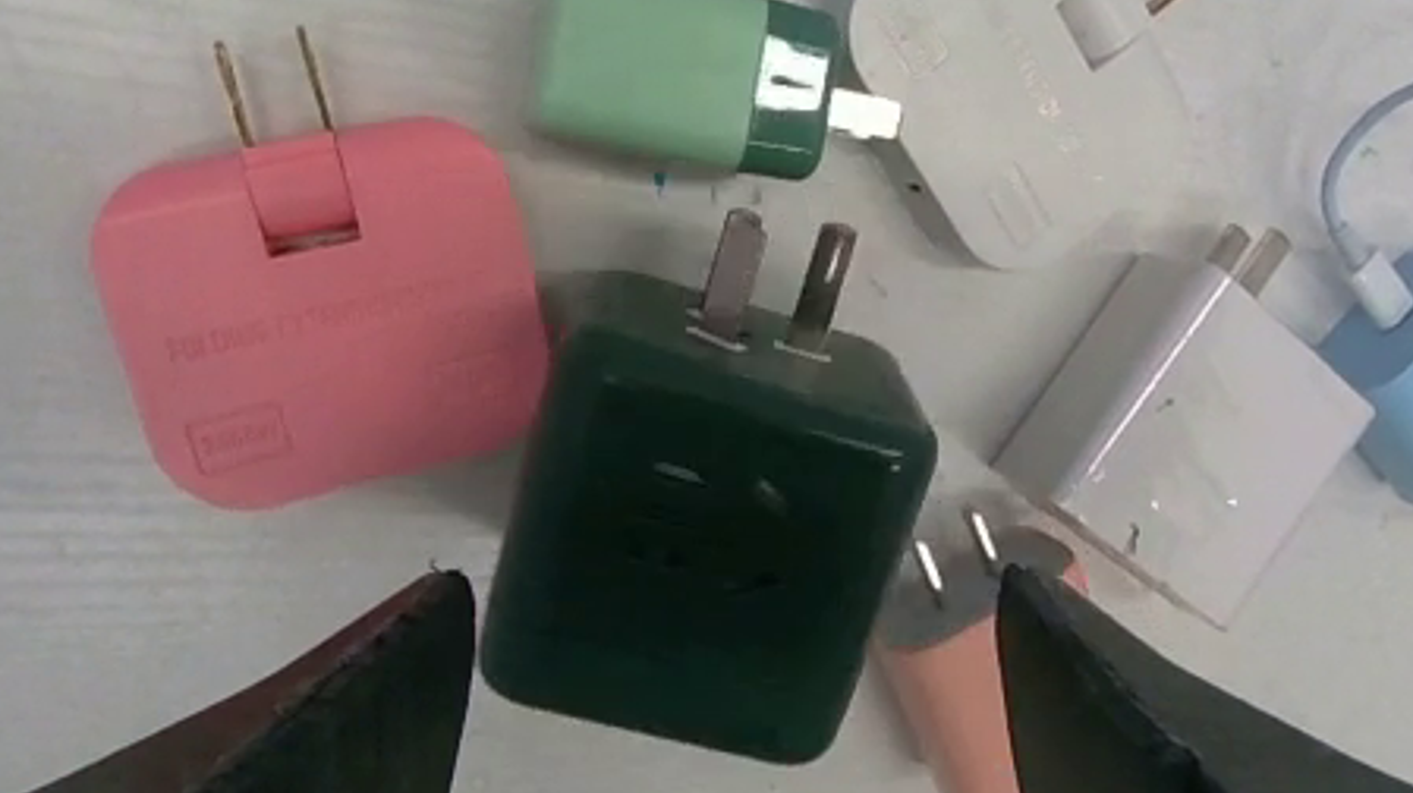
**Question:** If you edit the photo so the dark green plug seen at (728, 470) and the pink adapter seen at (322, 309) trade places, would the pink adapter then be on the right or left of the dark green plug seen at (728, 470)?
**Answer:** right

**Question:** In a horizontally flipped copy of this photo, which side would the dark green plug seen at (728, 470) be on compared with the pink adapter, right or left?
**Answer:** left

